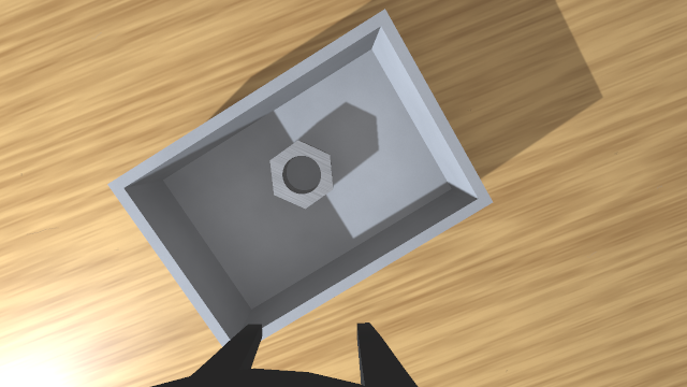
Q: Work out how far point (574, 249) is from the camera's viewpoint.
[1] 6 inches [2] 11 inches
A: [2]
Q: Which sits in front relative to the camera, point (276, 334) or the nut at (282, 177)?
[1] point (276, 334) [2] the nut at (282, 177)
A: [2]
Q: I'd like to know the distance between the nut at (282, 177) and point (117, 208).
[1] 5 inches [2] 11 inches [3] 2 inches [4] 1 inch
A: [1]
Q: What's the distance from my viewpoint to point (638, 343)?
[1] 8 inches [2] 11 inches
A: [2]
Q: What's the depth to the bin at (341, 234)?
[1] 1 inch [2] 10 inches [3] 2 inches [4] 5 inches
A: [2]
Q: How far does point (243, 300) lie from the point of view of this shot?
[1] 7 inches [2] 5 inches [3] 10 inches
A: [3]
